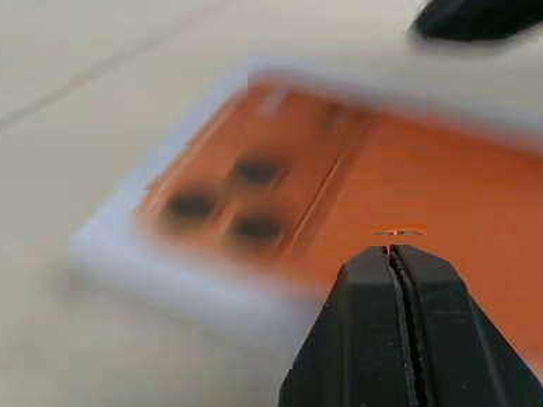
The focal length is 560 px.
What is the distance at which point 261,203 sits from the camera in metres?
0.141

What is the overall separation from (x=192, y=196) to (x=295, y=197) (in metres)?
0.026

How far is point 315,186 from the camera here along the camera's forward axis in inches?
5.74

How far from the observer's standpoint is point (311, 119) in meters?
0.168

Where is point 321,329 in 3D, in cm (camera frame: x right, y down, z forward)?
(0.7, 1.6, 7.1)

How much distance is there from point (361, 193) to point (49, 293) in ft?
0.304

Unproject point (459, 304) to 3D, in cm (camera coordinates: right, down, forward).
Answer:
(2.5, 1.3, 6.9)

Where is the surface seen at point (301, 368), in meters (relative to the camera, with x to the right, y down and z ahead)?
(0.004, 0.021, 0.068)

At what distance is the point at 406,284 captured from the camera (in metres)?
0.074

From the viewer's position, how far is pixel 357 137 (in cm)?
16.1

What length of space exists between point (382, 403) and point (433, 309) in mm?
16

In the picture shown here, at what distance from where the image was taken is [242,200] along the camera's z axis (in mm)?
143

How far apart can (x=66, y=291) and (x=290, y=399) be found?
115mm

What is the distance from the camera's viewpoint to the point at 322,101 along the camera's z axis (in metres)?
0.182

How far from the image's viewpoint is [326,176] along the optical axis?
0.148 meters

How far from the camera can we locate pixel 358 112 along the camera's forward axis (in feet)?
0.560
